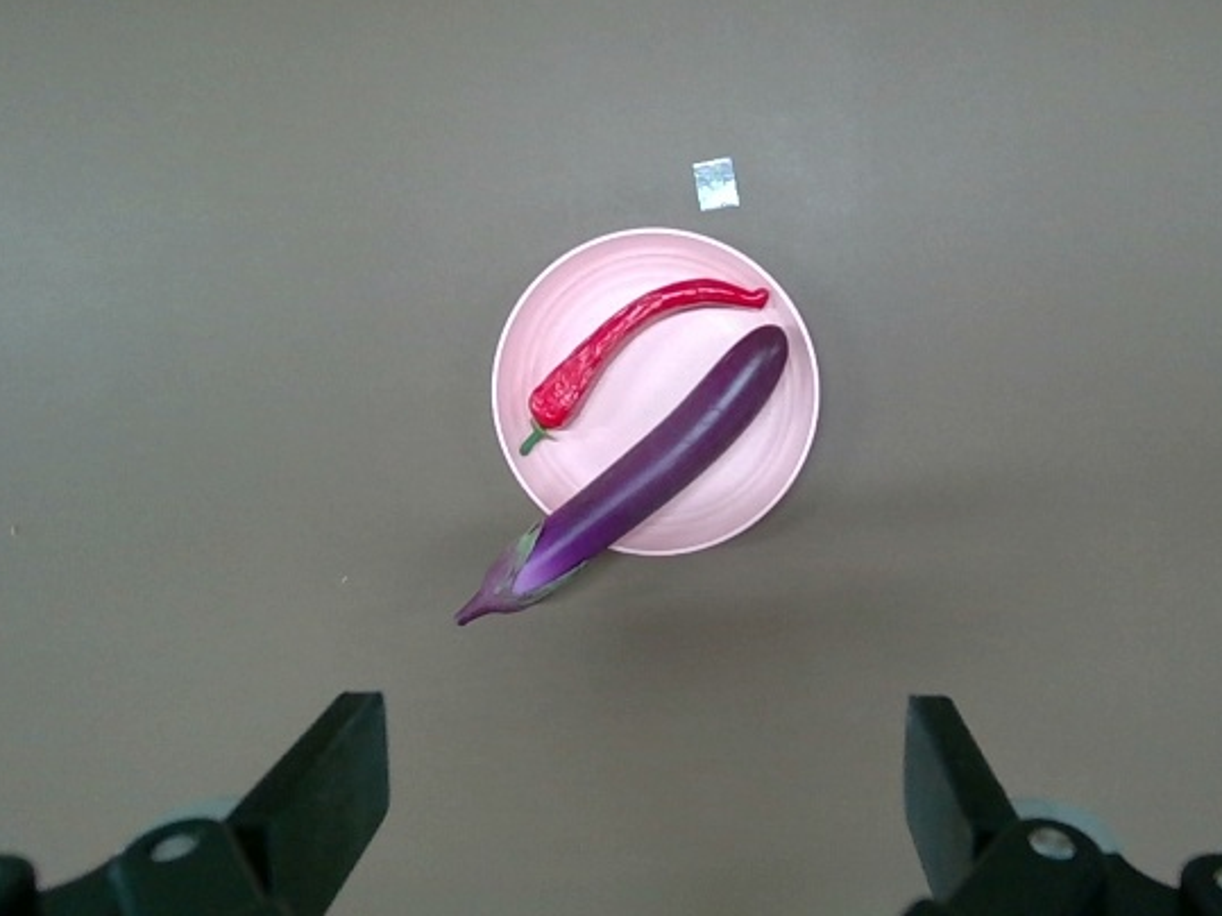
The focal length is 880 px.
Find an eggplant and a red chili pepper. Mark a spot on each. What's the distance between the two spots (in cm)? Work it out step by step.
Eggplant: pixel (722, 406), depth ≈ 49.8 cm
Red chili pepper: pixel (558, 393), depth ≈ 52.7 cm
Gap across the image ≈ 9.7 cm
Depth gap = 52.7 - 49.8 = 2.9 cm
Distance = √(gap across the image² + depth gap²) = √(9.7² + 2.9²) = 10.1 cm
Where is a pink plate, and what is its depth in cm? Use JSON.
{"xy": [599, 275], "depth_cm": 53.5}
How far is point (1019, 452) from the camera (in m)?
0.547
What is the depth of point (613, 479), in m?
0.491
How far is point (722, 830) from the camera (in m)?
0.572
